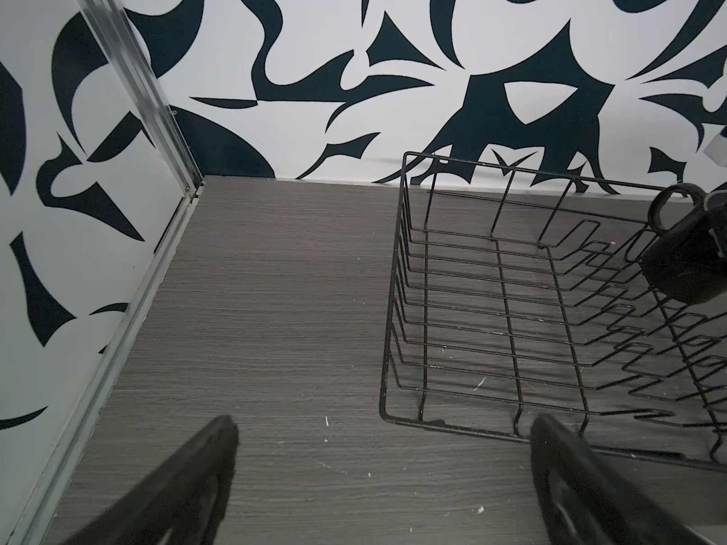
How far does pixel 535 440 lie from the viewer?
3.61 inches

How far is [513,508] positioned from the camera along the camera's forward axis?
302 millimetres

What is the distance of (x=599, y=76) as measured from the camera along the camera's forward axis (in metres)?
0.43

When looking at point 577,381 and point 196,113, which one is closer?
point 577,381

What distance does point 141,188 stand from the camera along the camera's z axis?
450 mm

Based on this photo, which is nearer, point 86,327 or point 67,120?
point 67,120

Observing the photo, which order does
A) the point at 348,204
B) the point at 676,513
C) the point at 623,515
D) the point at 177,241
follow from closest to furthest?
1. the point at 623,515
2. the point at 676,513
3. the point at 177,241
4. the point at 348,204

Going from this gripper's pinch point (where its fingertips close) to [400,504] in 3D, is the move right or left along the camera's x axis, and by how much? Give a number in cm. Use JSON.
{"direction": "right", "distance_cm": 3.3}

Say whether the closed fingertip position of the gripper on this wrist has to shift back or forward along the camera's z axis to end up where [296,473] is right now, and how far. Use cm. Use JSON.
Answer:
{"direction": "forward", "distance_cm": 21.2}

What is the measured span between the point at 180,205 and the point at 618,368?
699 millimetres

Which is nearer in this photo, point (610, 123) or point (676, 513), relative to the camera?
point (676, 513)

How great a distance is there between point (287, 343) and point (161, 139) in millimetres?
354

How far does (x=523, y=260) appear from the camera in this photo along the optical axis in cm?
47.8

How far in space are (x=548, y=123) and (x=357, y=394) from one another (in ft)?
1.64

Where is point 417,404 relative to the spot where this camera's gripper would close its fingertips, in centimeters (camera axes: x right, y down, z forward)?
(5.8, 9.3, 25.3)

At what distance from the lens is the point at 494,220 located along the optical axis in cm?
51.4

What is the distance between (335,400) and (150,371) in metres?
0.21

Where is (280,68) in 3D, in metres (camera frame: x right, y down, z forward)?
(-0.116, -0.268, 0.423)

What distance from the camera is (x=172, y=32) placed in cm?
39.0

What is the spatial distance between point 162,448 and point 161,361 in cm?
8.9

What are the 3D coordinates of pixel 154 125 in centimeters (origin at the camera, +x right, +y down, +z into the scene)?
(-30.3, -20.1, 45.1)

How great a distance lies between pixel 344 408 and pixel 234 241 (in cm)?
27.9

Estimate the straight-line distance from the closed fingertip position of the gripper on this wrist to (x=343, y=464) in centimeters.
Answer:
25.7

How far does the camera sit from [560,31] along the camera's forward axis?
15.43 inches

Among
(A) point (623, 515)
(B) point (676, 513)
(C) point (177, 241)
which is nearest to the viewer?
(A) point (623, 515)

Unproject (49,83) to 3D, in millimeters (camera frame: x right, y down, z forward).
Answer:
(-322, -182, 321)

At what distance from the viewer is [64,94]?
0.34 meters
